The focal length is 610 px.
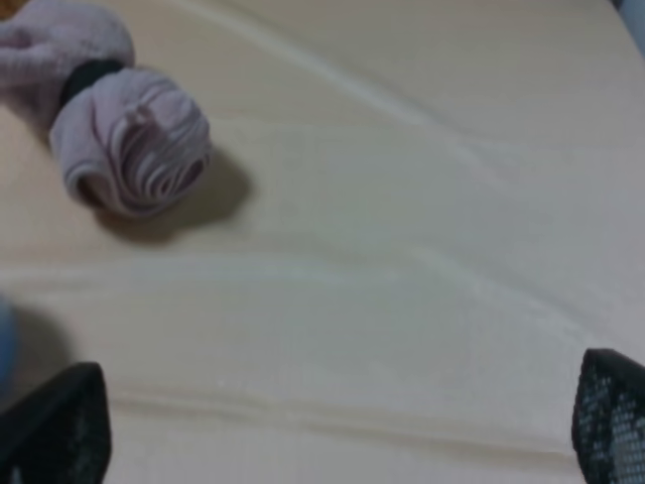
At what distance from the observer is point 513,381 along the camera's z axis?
0.40m

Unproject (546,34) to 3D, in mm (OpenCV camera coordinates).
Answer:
(219, -205, 612)

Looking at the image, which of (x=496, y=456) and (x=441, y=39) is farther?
(x=441, y=39)

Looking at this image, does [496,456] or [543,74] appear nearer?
[496,456]

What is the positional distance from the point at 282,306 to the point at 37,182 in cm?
20.5

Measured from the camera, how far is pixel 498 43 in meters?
0.60

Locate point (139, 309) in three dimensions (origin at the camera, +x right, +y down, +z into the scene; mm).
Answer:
(-120, 43, 401)

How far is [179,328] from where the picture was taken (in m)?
0.40

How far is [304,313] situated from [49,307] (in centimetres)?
16.3

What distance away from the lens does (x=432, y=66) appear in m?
0.57

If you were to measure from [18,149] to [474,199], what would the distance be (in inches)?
13.77

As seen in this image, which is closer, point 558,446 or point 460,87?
point 558,446

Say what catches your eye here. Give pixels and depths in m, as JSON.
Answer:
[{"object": "rolled towel", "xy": [121, 131], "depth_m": 0.382}]

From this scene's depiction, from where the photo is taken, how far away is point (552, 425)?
1.251ft

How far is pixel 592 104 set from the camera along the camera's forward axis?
55.7 centimetres

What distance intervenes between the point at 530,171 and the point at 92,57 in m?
0.34

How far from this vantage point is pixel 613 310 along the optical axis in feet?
1.42

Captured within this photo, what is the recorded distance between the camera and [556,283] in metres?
0.44
